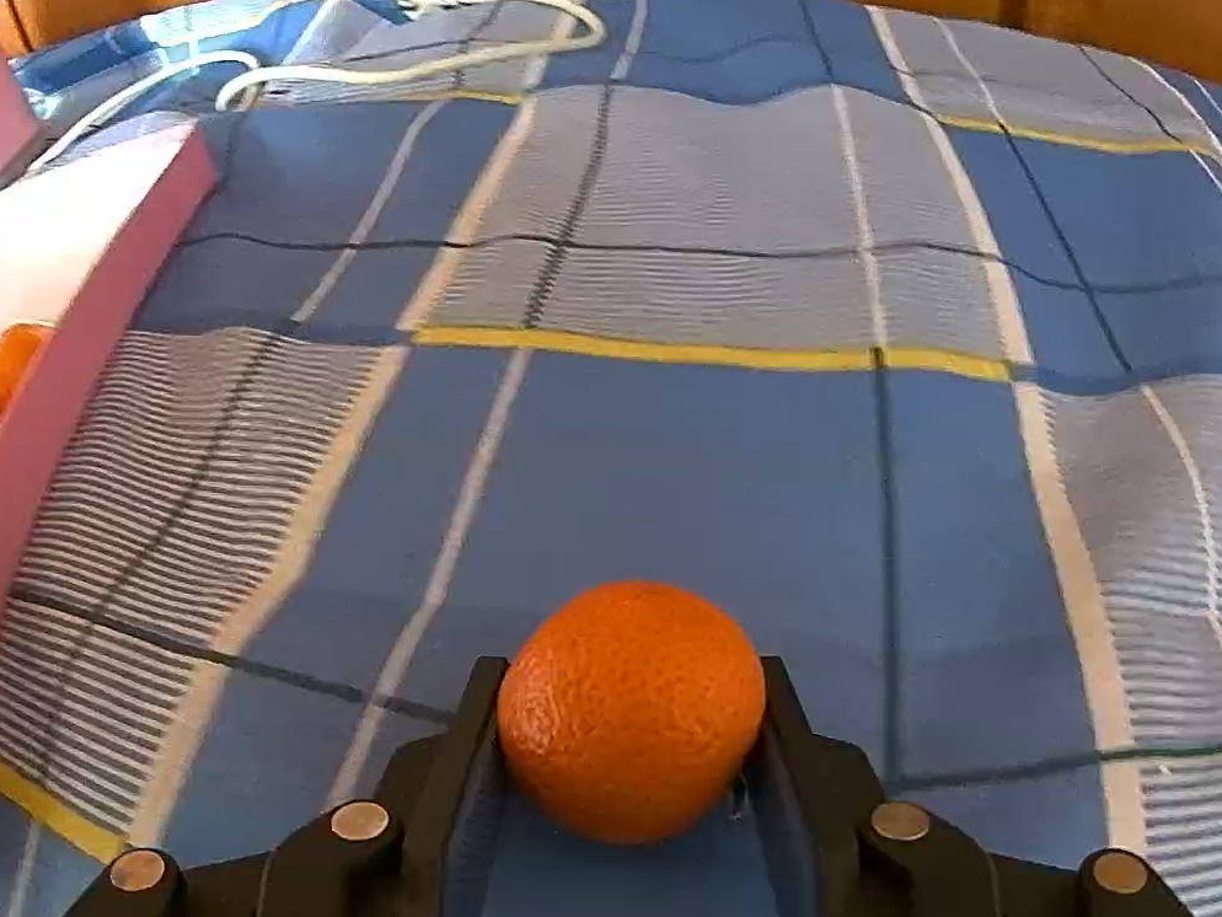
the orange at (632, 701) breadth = 1.3 inches.
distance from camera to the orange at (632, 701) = 3.6 inches.
